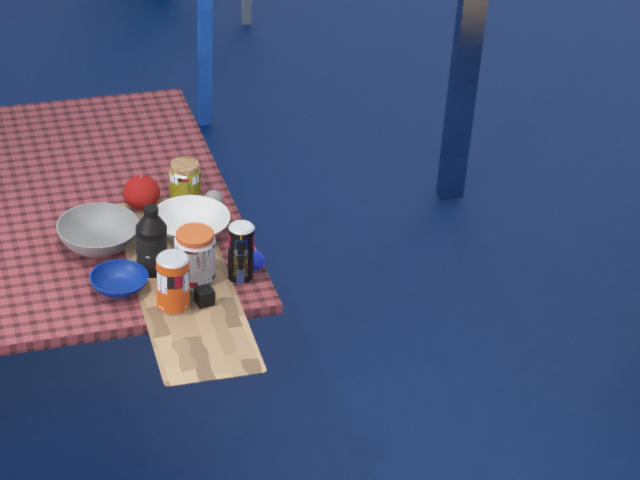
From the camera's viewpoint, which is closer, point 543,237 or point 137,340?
point 137,340

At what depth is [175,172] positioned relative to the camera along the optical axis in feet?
10.264

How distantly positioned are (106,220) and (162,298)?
334 mm

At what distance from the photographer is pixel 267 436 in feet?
11.440

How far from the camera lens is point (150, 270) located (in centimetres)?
293.8

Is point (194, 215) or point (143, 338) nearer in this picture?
point (194, 215)

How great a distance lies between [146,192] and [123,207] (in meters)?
0.074

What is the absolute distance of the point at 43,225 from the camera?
309.4cm

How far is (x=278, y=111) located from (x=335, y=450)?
1.700m

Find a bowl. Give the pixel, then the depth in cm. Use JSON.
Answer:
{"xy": [118, 278], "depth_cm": 293.6}

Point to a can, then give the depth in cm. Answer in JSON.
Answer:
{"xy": [172, 281], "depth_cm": 279.9}

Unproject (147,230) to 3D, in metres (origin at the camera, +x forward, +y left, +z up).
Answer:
(2.889, 0.354, 0.020)

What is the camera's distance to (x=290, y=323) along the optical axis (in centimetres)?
386.8

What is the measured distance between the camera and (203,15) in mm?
4507

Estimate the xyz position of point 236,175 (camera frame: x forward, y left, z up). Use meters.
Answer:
(4.489, 0.267, 0.206)

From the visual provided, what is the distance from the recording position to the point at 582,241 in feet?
14.030

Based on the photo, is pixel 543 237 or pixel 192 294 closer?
pixel 192 294

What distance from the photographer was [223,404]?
11.736 feet

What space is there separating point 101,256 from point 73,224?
13.5 centimetres
